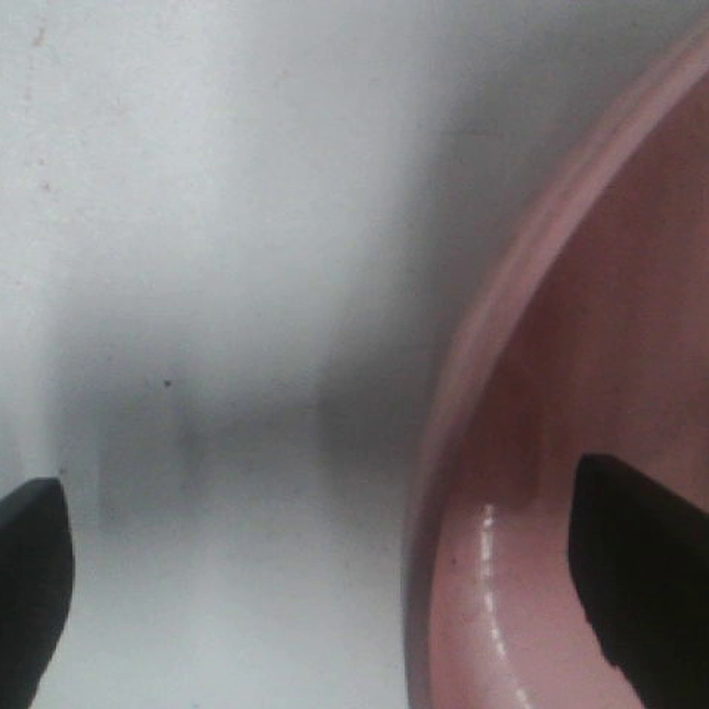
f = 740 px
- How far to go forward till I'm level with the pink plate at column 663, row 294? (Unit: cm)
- 0.8 cm
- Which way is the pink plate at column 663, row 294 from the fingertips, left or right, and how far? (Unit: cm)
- right 5.6 cm
